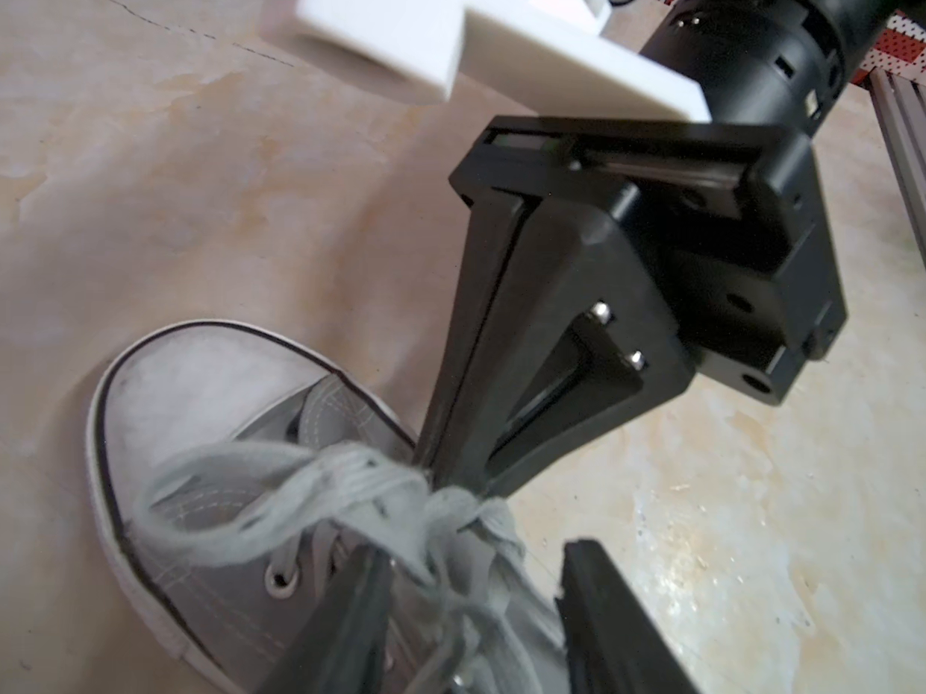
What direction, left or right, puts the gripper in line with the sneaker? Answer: left
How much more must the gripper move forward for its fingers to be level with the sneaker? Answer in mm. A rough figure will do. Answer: about 67 mm
